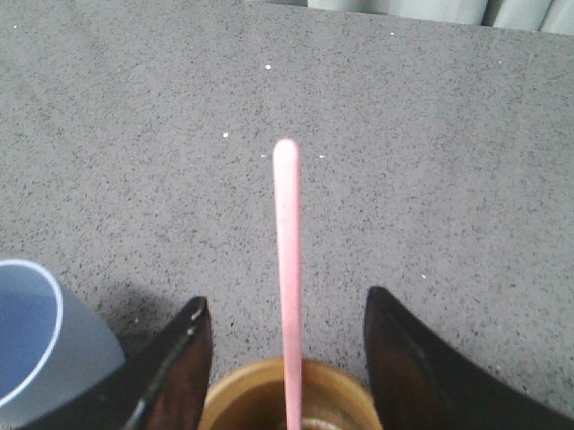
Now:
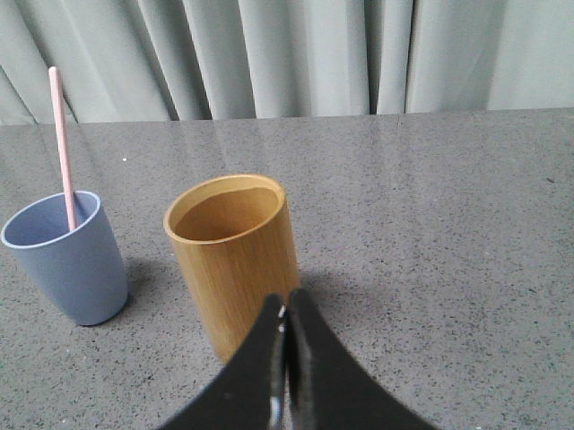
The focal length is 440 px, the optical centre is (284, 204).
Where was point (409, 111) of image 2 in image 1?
[548, 30]
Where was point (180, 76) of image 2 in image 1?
out of view
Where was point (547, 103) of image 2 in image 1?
out of view
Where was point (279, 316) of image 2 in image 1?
on the gripper
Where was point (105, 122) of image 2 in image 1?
out of view
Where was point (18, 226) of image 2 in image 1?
out of view
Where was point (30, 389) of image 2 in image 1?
out of view
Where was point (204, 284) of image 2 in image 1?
out of view
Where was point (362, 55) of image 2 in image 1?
out of view
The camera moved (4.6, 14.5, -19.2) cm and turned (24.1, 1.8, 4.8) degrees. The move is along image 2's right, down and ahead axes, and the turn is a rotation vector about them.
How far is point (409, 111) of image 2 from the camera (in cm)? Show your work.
Same point in image 1: (548, 30)
Lens distortion: small
Corrected for the turn = (548, 30) rotated by (-24.1, -1.8, -4.8) degrees = (504, 206)
Disparity in x = 504 − 409 = 95 px
Pixels from centre = 504 − 284 = 220 px
Depth = (focal length × move right − pixels from centre × move ahead) / disparity = (440 × 4.6 − 220 × (-19.2)) / 95 = (2024 − (-4224)) / 95 = 6248 / 95 = 65.8 cm
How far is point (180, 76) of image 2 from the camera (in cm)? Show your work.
Same point in image 1: out of view, so can't triangulate
Estimated depth ≈ 74.3 cm
